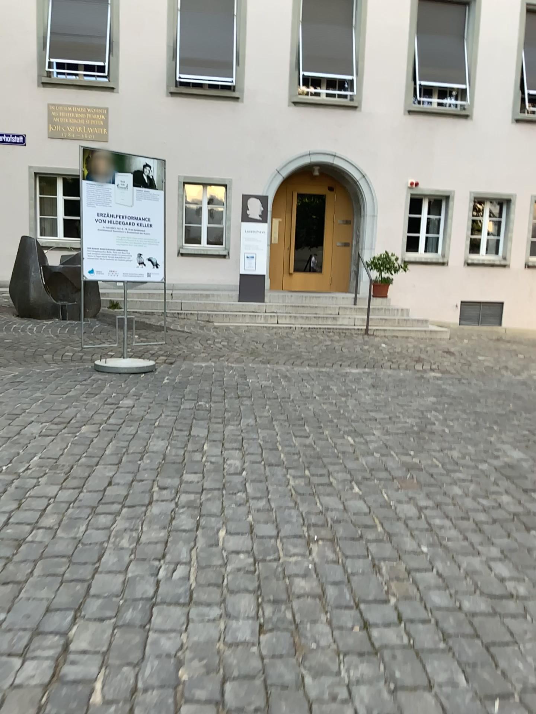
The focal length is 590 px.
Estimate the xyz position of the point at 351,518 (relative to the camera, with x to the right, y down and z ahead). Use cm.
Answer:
(42, 84, 293)

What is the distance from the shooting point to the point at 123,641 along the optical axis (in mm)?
1870

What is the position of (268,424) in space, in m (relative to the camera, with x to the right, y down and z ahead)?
(0.01, 0.56, 4.44)

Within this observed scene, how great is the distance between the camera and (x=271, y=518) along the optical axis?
284cm

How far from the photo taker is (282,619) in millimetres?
2057

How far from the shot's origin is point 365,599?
2225 mm

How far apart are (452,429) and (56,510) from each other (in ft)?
10.7

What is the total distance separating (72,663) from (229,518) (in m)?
1.12

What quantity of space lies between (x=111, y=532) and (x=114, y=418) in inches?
68.6

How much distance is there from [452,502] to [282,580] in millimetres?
1375

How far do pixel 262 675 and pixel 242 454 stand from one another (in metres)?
1.97

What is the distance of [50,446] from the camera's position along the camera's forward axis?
11.8 ft

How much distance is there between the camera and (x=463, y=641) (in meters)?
2.04

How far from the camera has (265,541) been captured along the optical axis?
8.55 feet

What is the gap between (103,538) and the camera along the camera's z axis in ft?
8.23

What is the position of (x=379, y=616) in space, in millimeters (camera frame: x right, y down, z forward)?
(404, 959, 2127)

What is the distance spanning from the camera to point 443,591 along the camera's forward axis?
235 centimetres

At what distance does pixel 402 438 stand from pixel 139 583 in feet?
8.88
